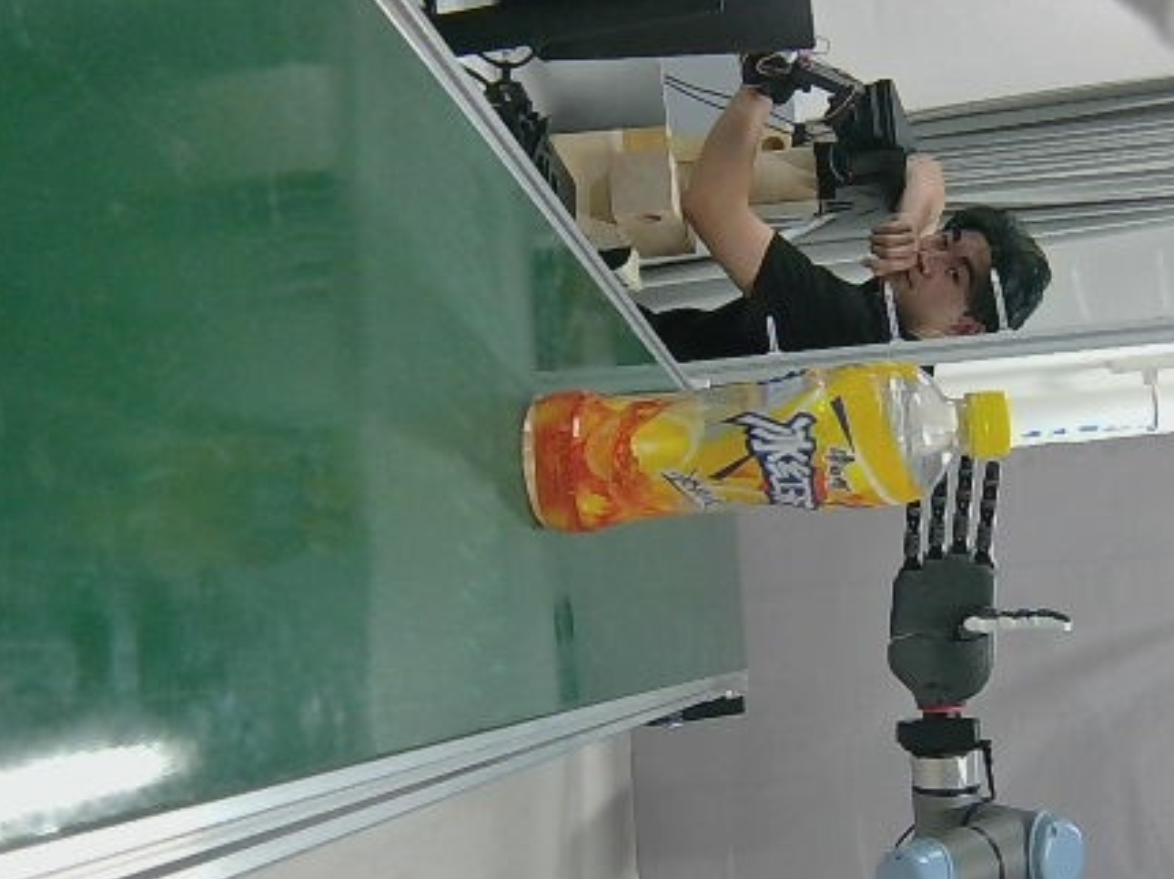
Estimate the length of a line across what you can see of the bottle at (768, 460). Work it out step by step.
Real size ≈ 5.6 cm
Endpoints: (762, 384), (772, 504)
Apparent size = √((772 - 762)² + (504 - 384)²) = 120 px
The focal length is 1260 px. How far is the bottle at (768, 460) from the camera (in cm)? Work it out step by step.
Distance from the camera = focal length × real size / apparent size = 1260 × 5.6 / 120 = 58.8 cm
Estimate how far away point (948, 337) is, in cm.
191.3
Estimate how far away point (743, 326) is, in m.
1.966
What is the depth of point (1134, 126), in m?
2.712
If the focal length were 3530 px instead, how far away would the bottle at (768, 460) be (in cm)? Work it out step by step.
Distance from the camera = focal length × real size / apparent size = 3530 × 5.6 / 120 = 164.7 cm
